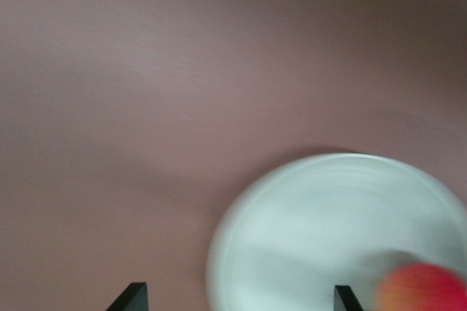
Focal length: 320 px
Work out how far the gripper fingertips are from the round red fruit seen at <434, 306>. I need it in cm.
15.6
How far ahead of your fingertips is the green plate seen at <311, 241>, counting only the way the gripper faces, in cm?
12.4
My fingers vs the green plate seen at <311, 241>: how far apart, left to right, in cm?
right: 5.5
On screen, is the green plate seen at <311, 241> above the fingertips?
yes
